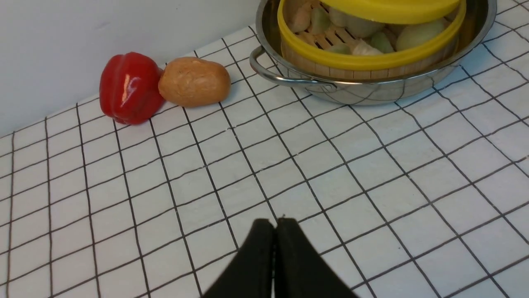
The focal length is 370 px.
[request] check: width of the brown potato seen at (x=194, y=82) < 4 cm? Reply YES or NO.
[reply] NO
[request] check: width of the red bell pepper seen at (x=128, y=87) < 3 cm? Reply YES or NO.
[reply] NO
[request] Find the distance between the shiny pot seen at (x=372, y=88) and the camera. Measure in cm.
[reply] 39.7
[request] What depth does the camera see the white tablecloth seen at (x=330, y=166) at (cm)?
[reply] 41.0
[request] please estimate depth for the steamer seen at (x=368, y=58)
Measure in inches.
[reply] 15.4
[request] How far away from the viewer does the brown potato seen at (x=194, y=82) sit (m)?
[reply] 0.457
